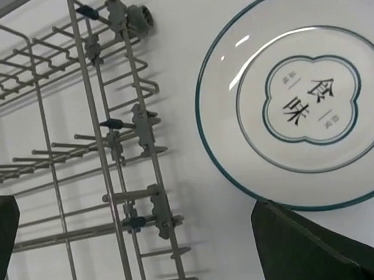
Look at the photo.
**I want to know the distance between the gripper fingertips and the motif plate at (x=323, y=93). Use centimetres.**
27.3 centimeters

